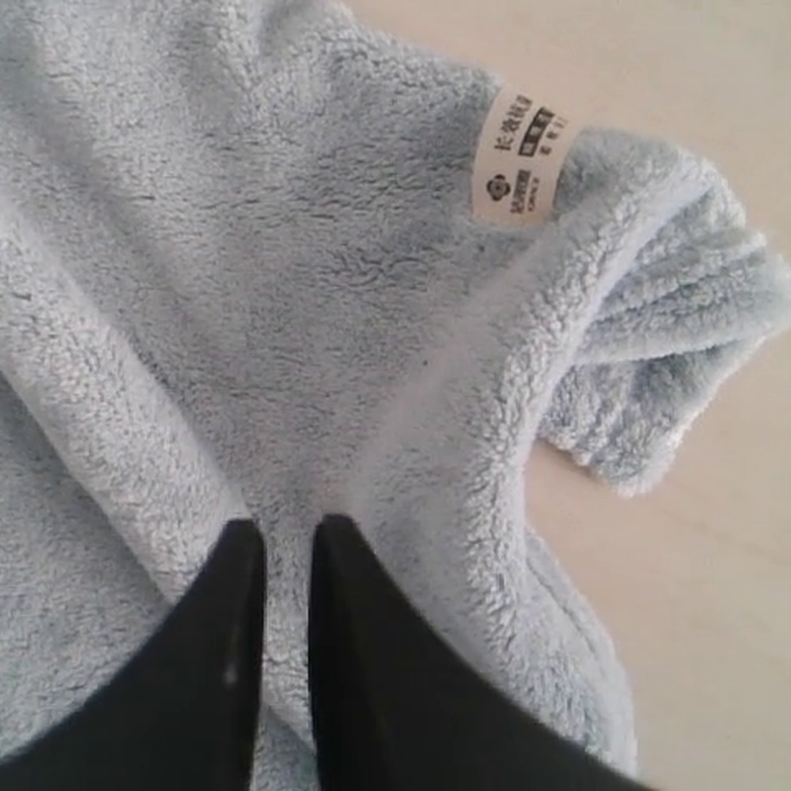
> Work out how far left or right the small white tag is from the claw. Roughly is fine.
About 0.06 meters to the right.
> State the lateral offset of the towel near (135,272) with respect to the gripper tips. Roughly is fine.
About 0.04 meters to the left, I think.
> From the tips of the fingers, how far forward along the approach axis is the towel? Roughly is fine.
About 0.11 meters, forward only.
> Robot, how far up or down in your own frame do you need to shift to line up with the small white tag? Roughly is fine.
Nudge it 0.05 meters up.
